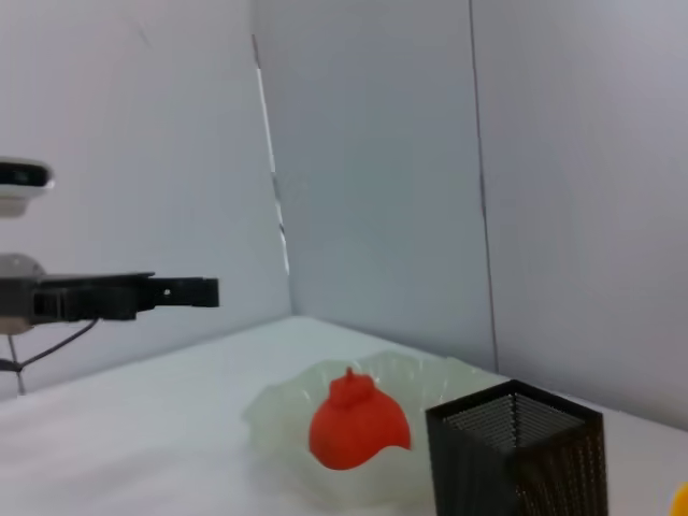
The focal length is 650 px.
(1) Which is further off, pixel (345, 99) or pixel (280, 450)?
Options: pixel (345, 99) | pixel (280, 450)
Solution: pixel (345, 99)
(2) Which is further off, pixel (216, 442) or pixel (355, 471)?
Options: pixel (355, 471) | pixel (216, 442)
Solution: pixel (216, 442)
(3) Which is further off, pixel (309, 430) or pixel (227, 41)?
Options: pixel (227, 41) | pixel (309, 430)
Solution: pixel (227, 41)
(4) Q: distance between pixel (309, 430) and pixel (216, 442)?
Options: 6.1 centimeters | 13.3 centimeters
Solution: 13.3 centimeters
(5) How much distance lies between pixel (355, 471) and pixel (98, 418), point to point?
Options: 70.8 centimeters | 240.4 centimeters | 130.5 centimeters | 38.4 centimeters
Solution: 38.4 centimeters
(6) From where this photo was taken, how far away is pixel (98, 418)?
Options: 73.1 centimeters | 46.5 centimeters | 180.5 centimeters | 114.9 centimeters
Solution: 73.1 centimeters
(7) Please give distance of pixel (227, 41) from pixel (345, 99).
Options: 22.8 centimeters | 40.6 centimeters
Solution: 22.8 centimeters
